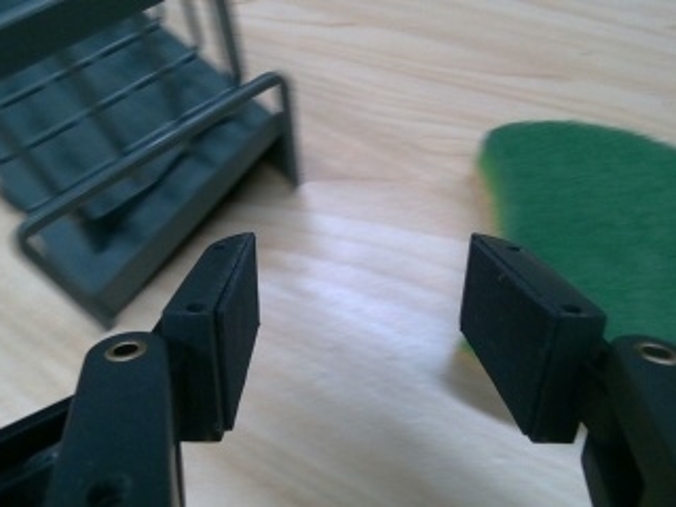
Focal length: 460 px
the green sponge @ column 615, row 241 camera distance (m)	0.145
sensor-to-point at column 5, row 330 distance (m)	0.163
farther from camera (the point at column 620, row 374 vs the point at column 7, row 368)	point at column 7, row 368
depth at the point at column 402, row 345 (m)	0.159
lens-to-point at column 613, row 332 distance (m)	0.130
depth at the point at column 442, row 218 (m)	0.185
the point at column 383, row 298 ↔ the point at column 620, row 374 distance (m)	0.104
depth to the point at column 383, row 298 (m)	0.168
